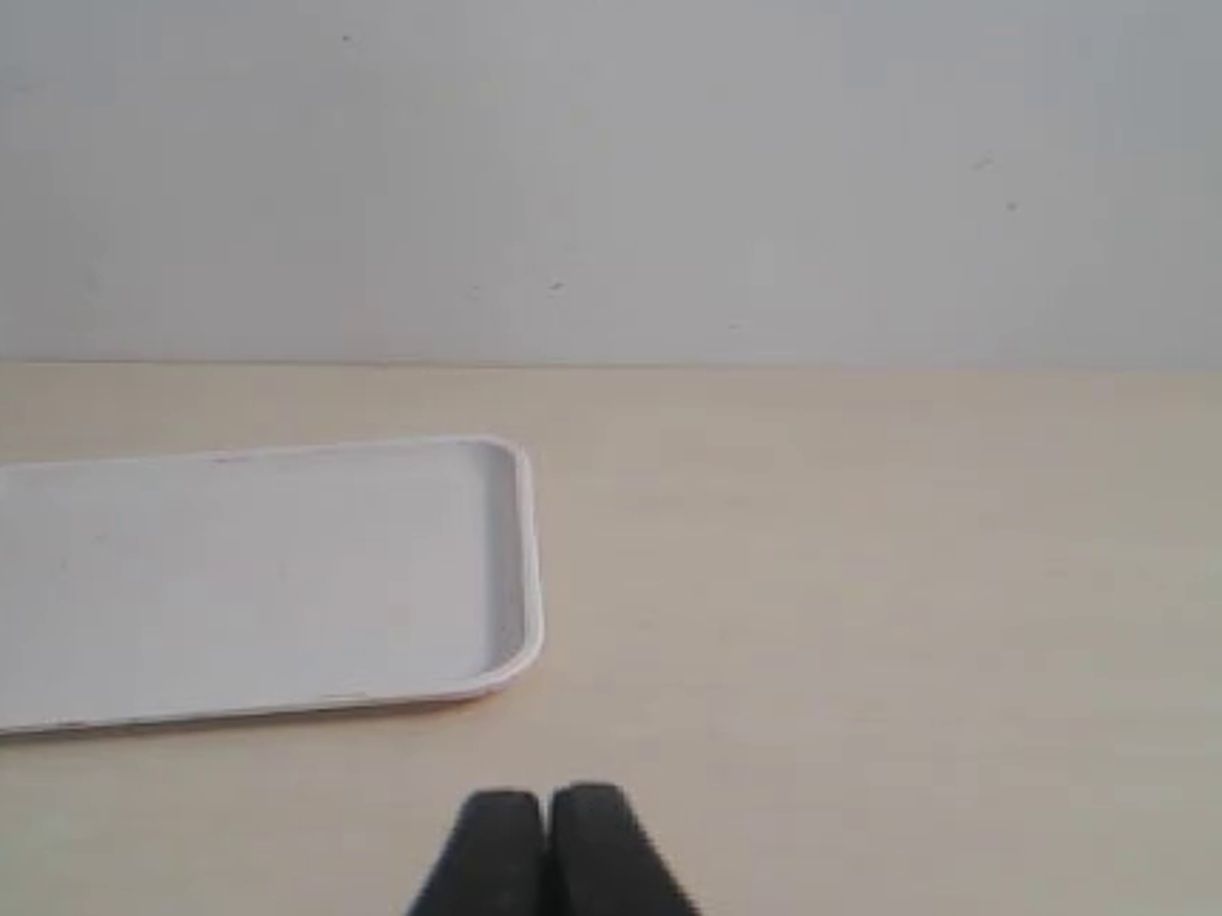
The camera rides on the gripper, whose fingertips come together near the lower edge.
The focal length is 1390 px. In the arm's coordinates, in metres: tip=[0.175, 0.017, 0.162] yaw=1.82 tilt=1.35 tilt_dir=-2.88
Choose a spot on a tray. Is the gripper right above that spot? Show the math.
Tray: at (188, 585)
Going straight down, the gripper lands: below the picture
Error right in the picture ≈ -0.136 m
Error up in the picture ≈ 0.360 m
Picture right, in the arm's axes = (cos(yaw), sin(yaw)) = (cos(1.82), sin(1.82)) = (-0.247, 0.969)
Picture up, in the arm's axes = (-sin(yaw), cos(yaw)) = (-0.969, -0.247)
Move = error right × picture right + error up × picture up = -0.136 × (-0.247, 0.969) + 0.360 × (-0.969, -0.247) = (-0.315, -0.221) m
Goal = tip + move = (0.175, 0.017) + (-0.315, -0.221) = (-0.140, -0.204) m
Distance to move = √((-0.315)² + (-0.221)²) = 0.385 m
Lined up (within 0.02 m)? 0.385 ≥ 0.02, so no
